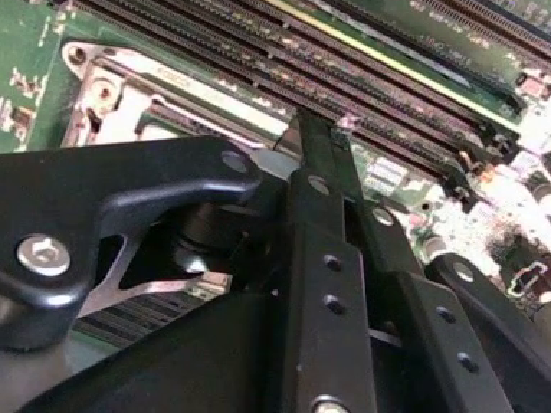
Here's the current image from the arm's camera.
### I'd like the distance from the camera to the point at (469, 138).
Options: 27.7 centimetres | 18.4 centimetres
18.4 centimetres

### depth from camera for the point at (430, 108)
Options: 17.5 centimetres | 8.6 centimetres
17.5 centimetres

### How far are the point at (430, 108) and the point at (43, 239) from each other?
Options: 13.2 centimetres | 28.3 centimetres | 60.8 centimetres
13.2 centimetres

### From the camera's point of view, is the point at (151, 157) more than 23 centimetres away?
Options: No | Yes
No

